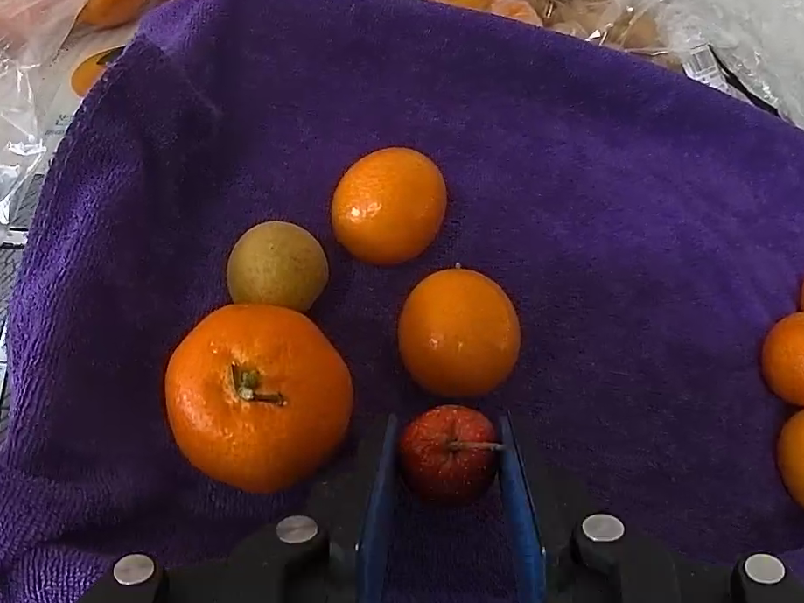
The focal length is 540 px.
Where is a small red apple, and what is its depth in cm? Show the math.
Position in the image: (447, 454)
Edge pixels: (435, 503), (460, 406)
Span in the image = √((460 - 435)² + (503 - 406)²) = 100 px
True span ≈ 2.2 cm
Depth = focal length · true span / span in the image = 540 · 2.2 / 100 = 11.9 cm
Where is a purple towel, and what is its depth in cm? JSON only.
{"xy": [646, 217], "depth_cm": 20.3}
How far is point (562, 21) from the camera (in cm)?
24.3
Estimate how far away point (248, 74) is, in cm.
17.1
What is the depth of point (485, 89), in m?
0.204
